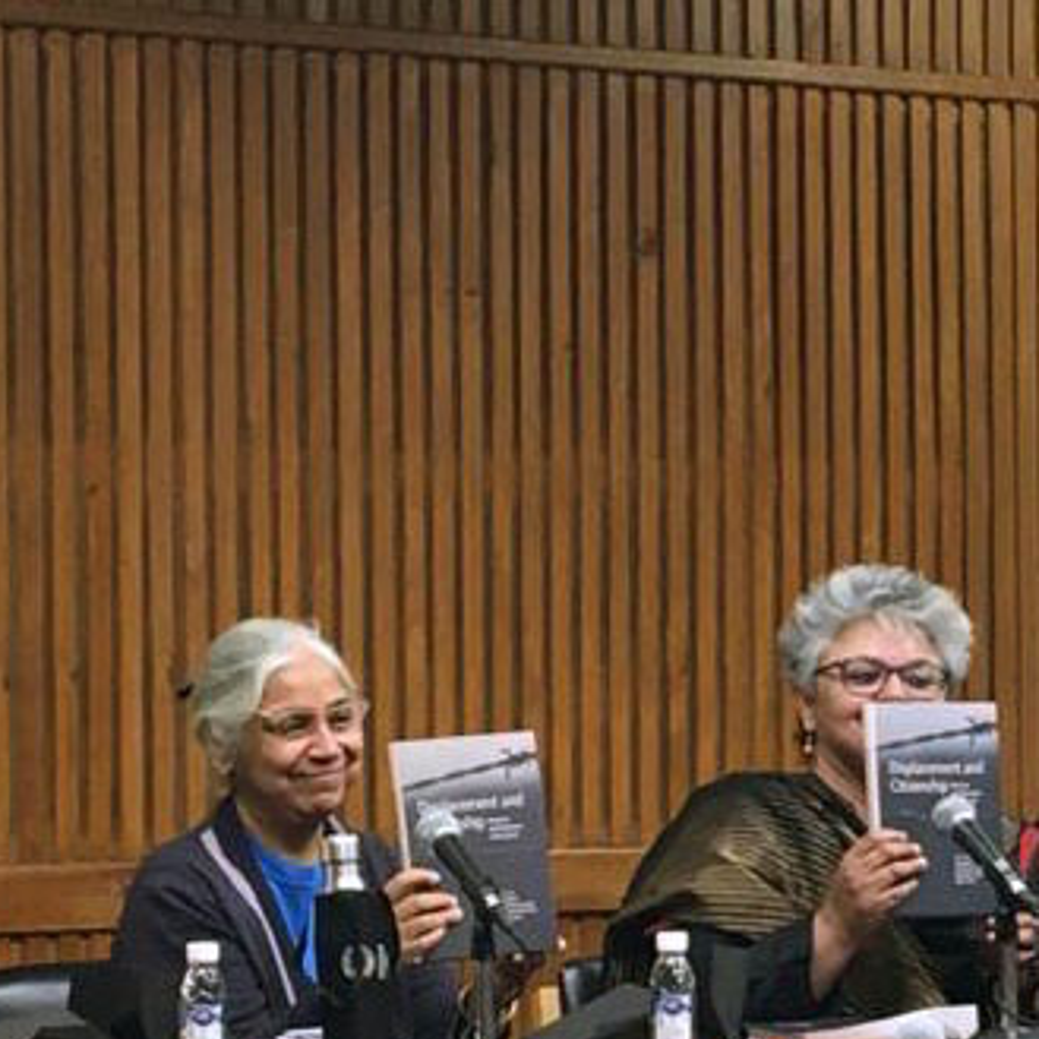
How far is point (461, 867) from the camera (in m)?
4.219
